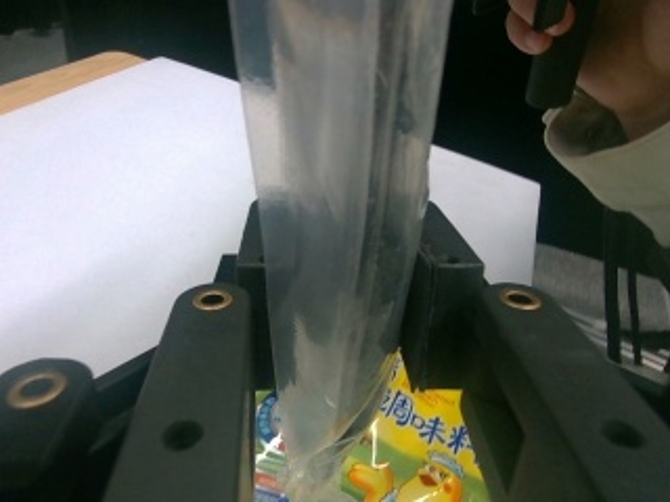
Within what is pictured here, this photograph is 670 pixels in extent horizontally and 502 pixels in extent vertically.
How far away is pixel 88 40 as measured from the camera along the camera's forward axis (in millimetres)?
1337

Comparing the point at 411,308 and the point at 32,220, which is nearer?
the point at 411,308

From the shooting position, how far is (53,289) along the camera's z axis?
0.913 ft

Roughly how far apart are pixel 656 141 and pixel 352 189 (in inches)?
9.56

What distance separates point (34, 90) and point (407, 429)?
0.540 metres

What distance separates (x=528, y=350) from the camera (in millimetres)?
67

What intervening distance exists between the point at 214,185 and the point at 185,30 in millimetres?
910

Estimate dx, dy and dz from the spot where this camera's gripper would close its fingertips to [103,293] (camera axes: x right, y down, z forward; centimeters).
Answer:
(-14.8, 3.2, 17.7)

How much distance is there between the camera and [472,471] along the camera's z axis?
22.5 cm

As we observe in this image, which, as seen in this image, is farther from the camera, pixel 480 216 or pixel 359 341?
pixel 480 216

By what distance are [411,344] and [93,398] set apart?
57 millimetres

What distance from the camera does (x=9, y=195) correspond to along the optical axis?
0.335m

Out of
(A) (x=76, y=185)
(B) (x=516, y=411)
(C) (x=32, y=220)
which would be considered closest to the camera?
(B) (x=516, y=411)

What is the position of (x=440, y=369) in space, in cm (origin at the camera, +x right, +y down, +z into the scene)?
(2.1, 2.3, 9.1)

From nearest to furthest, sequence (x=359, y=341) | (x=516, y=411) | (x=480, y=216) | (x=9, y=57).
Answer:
(x=516, y=411) → (x=359, y=341) → (x=480, y=216) → (x=9, y=57)

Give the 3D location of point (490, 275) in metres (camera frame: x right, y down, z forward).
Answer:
(0.126, 0.020, 0.375)

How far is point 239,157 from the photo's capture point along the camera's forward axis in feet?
1.437

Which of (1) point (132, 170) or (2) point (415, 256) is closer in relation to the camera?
(2) point (415, 256)

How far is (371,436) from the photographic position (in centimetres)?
22.6

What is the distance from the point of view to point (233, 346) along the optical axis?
6.6 cm

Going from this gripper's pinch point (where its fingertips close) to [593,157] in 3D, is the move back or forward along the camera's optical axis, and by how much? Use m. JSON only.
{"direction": "forward", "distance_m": 0.154}

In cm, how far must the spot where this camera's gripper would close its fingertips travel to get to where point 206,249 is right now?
24.3

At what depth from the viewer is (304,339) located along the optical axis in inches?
3.33

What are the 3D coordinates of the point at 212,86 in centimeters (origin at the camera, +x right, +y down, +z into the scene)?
(-15.2, -20.3, 55.4)

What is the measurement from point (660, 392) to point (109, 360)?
0.254m

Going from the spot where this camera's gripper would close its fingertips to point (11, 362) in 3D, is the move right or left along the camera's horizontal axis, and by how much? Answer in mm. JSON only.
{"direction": "left", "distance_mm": 175}
